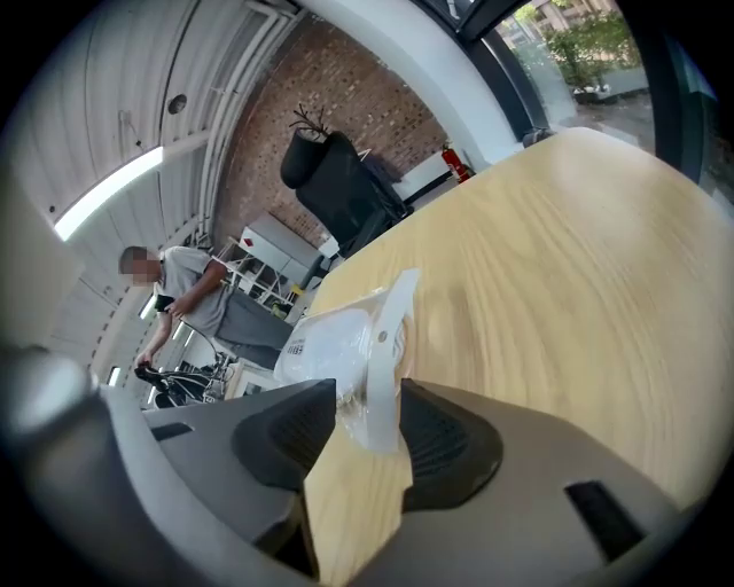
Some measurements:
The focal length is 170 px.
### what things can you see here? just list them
wooden table, clear plastic package, black office chair, fire extinguisher, person, brick wall, window, ceiling light

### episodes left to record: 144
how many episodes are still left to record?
there are 144 episodes left to record.

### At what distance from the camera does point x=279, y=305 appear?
around 3.60 m

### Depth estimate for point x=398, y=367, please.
around 0.14 m

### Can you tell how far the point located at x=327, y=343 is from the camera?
around 0.16 m

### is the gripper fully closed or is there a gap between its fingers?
partly open, there's a gap

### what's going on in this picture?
a gripper is at a clear plastic package on a light wooden table, with an office chair, a brick wall and a person standing in the background.

